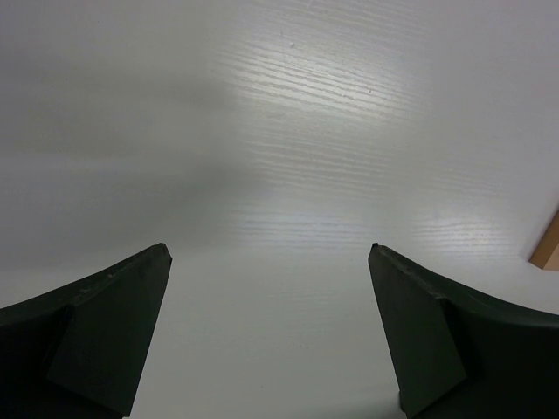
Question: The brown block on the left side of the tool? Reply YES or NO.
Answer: NO

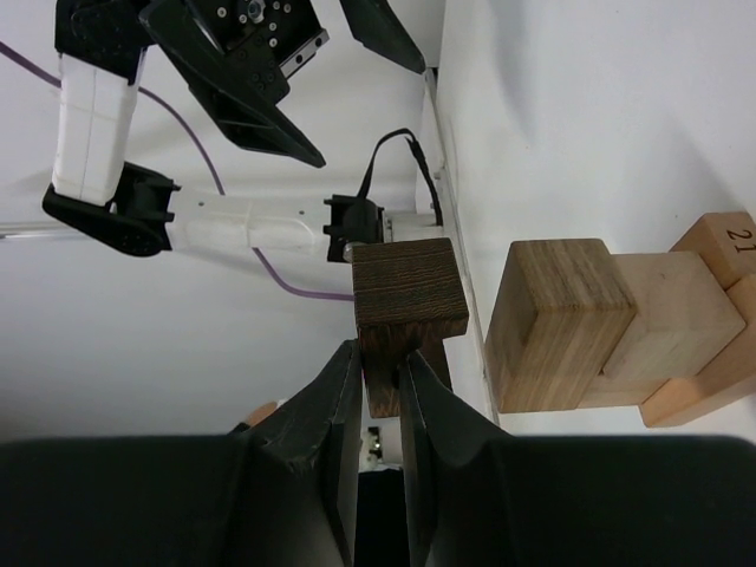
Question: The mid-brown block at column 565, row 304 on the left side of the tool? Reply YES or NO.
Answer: NO

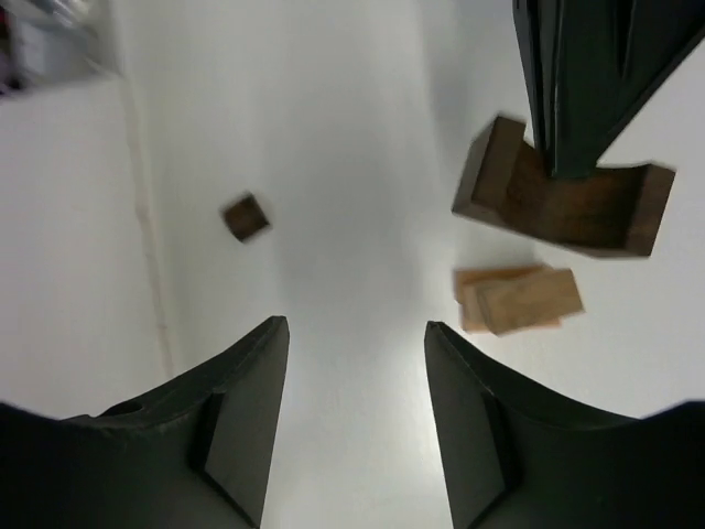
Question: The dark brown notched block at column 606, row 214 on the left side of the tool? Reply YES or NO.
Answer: NO

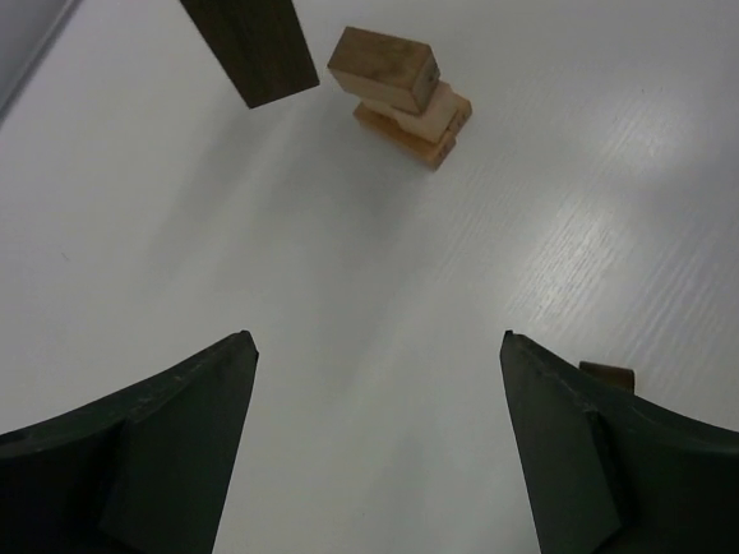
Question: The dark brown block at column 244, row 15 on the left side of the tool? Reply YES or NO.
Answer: YES

